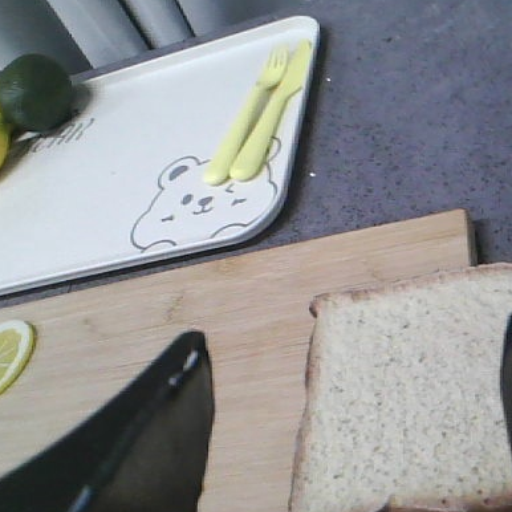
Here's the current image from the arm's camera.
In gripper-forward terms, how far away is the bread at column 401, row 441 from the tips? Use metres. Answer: 0.106 metres.
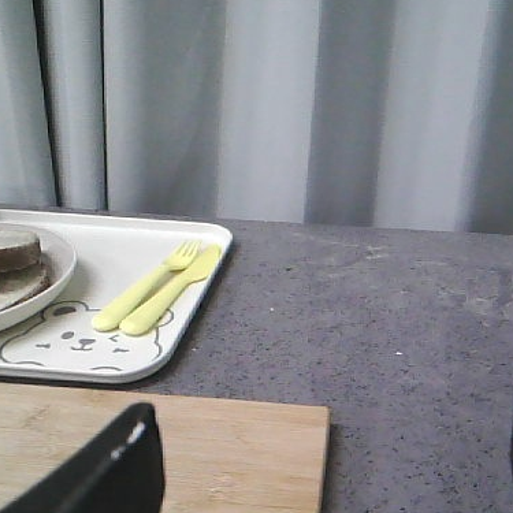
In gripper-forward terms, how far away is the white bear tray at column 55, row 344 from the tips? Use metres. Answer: 0.350 metres.
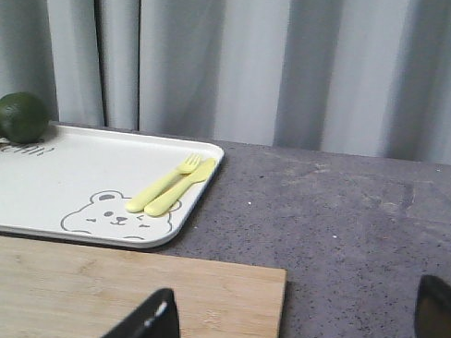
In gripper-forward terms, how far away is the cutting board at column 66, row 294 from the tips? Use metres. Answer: 0.216 metres.
